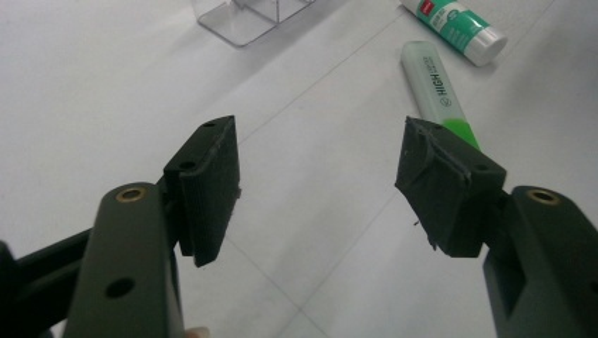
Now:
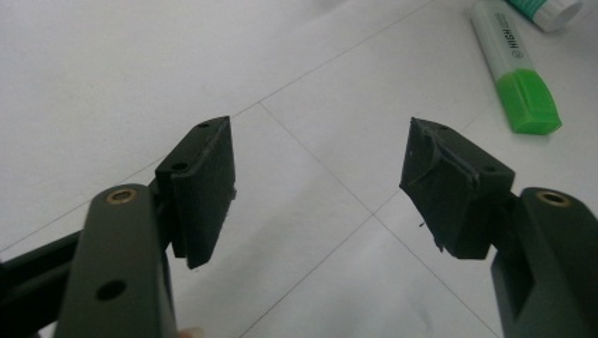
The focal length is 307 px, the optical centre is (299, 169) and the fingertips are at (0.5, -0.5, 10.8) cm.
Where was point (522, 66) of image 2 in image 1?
[451, 116]
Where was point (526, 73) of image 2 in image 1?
[456, 123]
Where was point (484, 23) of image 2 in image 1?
[413, 67]
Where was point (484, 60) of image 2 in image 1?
[417, 106]
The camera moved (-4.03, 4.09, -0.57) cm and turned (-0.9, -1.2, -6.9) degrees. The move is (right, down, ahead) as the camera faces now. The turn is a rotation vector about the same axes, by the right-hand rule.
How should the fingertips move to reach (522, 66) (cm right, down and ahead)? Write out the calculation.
In image 1: (451, 116)
Lens distortion: small
Without the rotation = (451, 116) rotated by (0.9, 1.2, 6.9) degrees = (465, 130)
Disparity in y = 130 − 66 = 64 px
Pixels from centre = 130 − 169 = -39 px
Depth = (focal length × move down − pixels from centre × move ahead) ÷ disparity = (307 × 4.09 − (-39) × (-0.57)) ÷ 64 = (1255.63 − 22.23) ÷ 64 = 1233.4 ÷ 64 = 19.3 cm
Right of the camera ≈ 14.2 cm
Down from the camera ≈ -6.6 cm
From the fingertips = (right, down, depth) − fingertips = (14.2, -6.6, 19.3) − (0.5, -0.5, 10.8) = (13.7, -6.1, 8.5) cm
Would the fingertips close on that exact spot? no
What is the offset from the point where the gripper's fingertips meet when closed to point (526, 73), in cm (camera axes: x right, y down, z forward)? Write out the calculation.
In image 1: (456, 123)
Lens distortion: small
Without the rotation = (456, 123) rotated by (0.9, 1.2, 6.9) degrees = (469, 137)
Disparity in y = 137 − 73 = 64 px
Pixels from centre = 137 − 169 = -32 px
Depth = (focal length × move down − pixels from centre × move ahead) ÷ disparity = (307 × 4.09 − (-32) × (-0.57)) ÷ 64 = (1255.63 − 18.24) ÷ 64 = 1237.39 ÷ 64 = 19.3 cm
Right of the camera ≈ 14.5 cm
Down from the camera ≈ -6.1 cm
From the fingertips = (right, down, depth) − fingertips = (14.5, -6.1, 19.3) − (0.5, -0.5, 10.8) = (14.0, -5.6, 8.5) cm
Would the fingertips close on that exact spot? no
